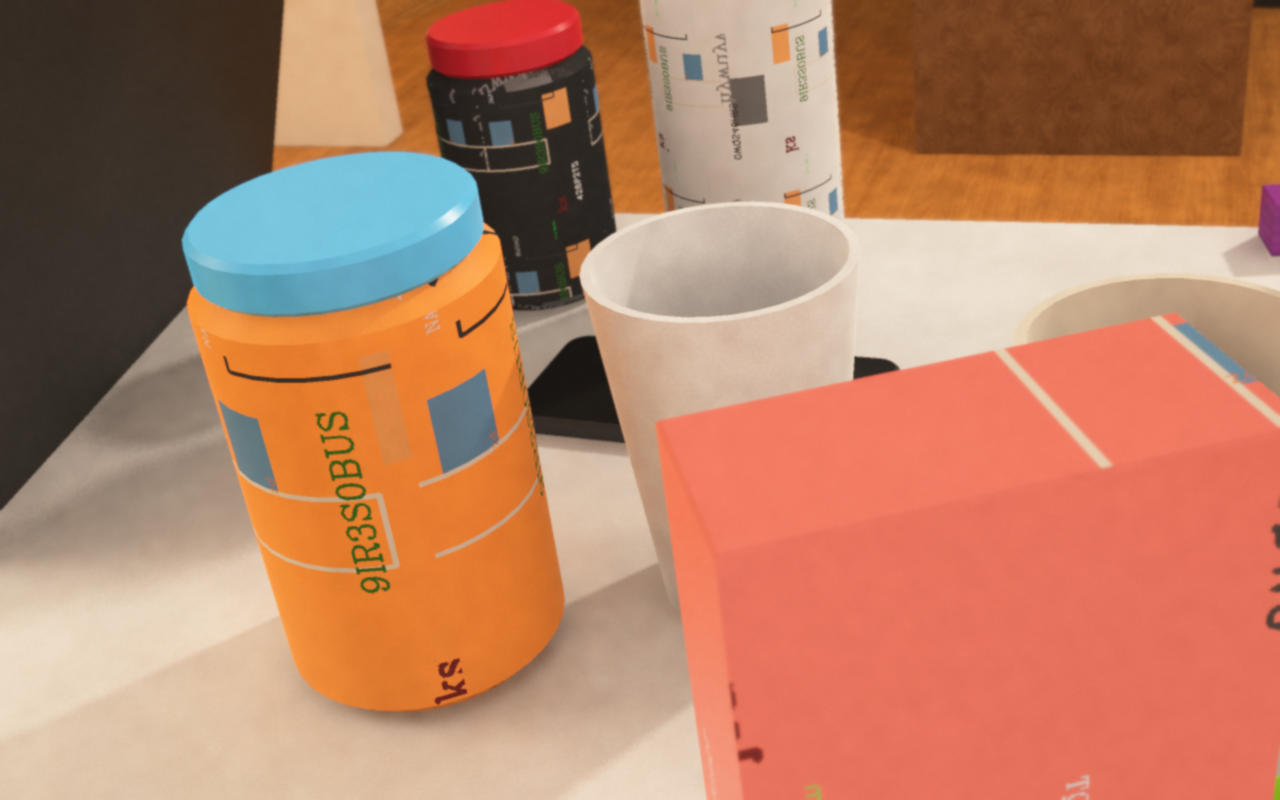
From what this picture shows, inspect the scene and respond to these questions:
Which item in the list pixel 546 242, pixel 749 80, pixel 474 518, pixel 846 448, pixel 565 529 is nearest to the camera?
pixel 846 448

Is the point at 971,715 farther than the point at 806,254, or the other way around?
the point at 806,254

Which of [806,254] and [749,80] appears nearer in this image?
[806,254]

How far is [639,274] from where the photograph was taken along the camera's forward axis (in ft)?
1.498

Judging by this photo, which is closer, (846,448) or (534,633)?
(846,448)

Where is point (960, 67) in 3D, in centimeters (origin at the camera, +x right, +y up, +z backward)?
(57.1, 59.2, -266.8)

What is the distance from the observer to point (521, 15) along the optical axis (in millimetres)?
642

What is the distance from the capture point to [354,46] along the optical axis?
3.077 metres

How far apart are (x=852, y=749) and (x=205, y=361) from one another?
24.1 centimetres

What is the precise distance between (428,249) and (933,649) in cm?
20.4

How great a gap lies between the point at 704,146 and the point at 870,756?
1.311 feet

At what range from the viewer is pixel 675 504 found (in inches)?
9.26

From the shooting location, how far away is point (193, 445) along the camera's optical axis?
60.4 centimetres

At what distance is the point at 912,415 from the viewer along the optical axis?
231mm

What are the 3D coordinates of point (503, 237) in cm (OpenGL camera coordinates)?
(-5.9, 7.1, -65.1)

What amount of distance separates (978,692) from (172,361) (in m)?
0.522

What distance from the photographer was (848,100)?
308.1 centimetres

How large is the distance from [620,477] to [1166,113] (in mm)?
2303

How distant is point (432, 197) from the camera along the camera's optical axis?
0.400 metres

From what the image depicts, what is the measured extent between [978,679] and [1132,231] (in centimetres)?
48.9

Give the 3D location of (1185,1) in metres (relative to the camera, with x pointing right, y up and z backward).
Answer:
(0.905, 0.661, -2.488)

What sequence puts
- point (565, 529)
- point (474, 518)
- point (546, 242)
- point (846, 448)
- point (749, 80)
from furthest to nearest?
1. point (546, 242)
2. point (749, 80)
3. point (565, 529)
4. point (474, 518)
5. point (846, 448)

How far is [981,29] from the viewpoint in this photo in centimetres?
262.2
